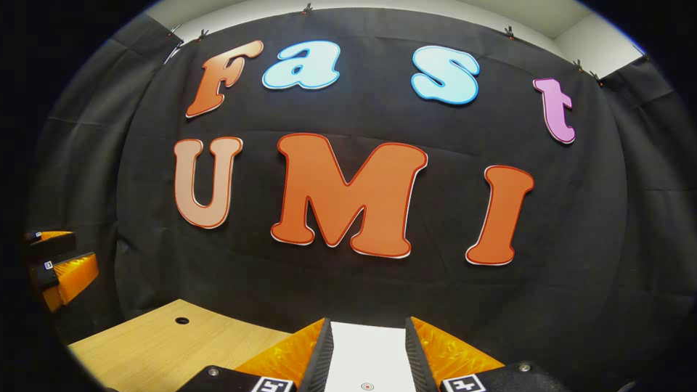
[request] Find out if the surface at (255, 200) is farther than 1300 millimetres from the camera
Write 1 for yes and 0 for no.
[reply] 0
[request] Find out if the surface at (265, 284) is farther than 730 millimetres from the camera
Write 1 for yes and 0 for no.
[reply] 0
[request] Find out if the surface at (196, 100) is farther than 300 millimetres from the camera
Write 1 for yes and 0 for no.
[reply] 1
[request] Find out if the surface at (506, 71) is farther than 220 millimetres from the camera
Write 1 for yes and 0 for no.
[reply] 1
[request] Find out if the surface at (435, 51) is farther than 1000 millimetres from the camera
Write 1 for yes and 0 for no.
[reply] 0
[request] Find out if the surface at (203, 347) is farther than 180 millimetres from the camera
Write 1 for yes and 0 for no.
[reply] 1
